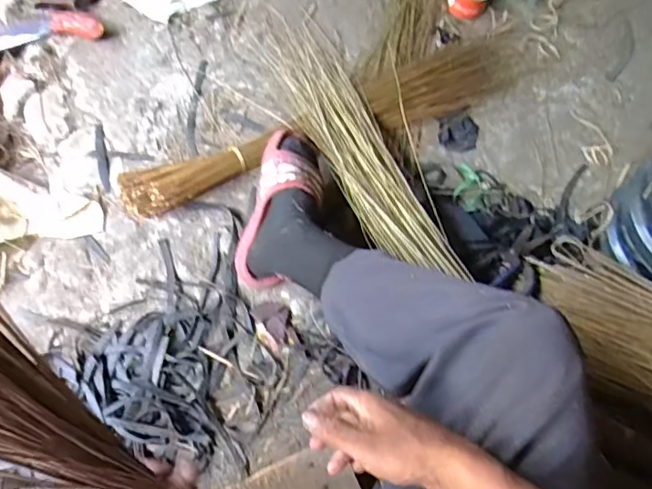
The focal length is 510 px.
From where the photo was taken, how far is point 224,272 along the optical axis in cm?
81.7

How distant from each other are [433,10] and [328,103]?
1.179 feet

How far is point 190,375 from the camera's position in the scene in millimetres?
736

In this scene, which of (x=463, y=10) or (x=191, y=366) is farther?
(x=463, y=10)

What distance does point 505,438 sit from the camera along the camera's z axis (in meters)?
0.456

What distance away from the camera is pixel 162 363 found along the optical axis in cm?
72.4

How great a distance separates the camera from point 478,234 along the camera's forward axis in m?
0.840

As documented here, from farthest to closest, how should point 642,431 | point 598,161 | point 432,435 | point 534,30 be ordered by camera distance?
point 534,30 > point 598,161 > point 642,431 > point 432,435

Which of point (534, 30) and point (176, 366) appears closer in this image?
point (176, 366)

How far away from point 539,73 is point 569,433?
0.794 meters

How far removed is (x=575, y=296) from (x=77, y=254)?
2.490 feet

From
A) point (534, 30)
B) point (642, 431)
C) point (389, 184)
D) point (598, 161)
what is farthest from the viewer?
point (534, 30)

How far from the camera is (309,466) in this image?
661mm

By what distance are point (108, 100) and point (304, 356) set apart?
0.582 metres

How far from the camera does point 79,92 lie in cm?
92.1

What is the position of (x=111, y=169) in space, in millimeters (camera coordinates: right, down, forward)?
(-370, -130, 866)

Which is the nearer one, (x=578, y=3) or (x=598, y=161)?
(x=598, y=161)

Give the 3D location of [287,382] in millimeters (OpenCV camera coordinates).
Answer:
(-58, 205, 760)

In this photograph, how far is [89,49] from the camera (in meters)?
0.964

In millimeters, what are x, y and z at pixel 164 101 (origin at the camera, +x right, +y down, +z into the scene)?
(-300, -264, 938)

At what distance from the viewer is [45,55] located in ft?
3.167

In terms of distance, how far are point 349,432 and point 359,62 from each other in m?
0.779

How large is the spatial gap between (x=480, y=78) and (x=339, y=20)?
1.019 feet
